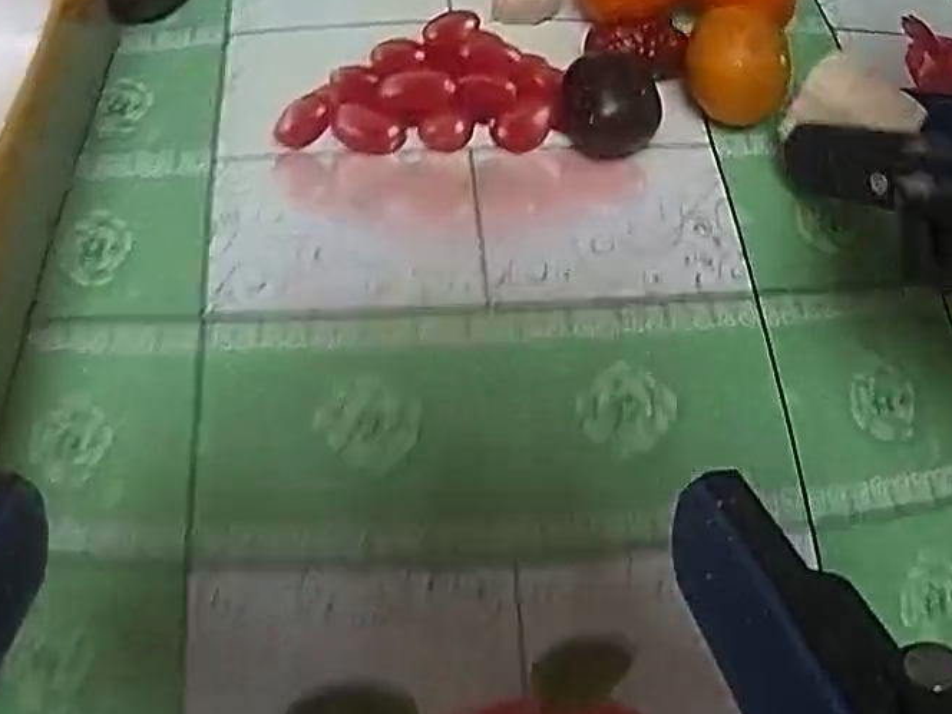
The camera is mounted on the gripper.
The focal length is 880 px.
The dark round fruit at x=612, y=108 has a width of 0.03 metres.
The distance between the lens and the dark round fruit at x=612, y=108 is 0.21 metres.
